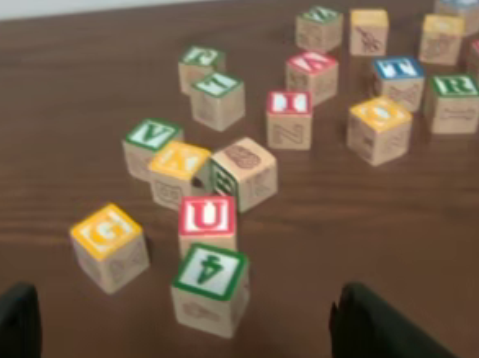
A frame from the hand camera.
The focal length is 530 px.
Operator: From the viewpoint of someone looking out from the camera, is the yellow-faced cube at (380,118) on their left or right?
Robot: Right.
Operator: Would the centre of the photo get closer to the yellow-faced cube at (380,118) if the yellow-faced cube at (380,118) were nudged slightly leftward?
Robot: Yes.
